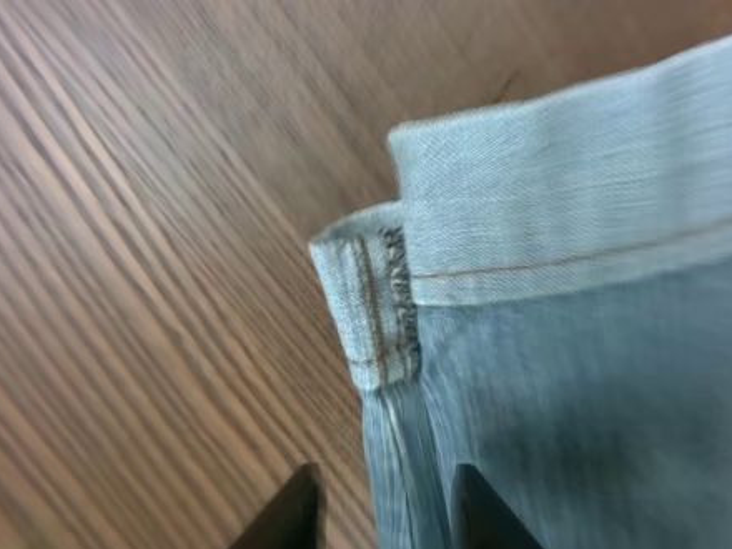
[request] to get to the denim shorts seen at (626, 296), which way does the gripper go and how far on each axis
a) right: 0.050 m, then up: 0.024 m, then forward: 0.030 m b) left: 0.050 m, then up: 0.024 m, then forward: 0.030 m c) right: 0.050 m, then down: 0.024 m, then forward: 0.030 m d) left: 0.050 m, then down: 0.024 m, then forward: 0.030 m
[reply] a
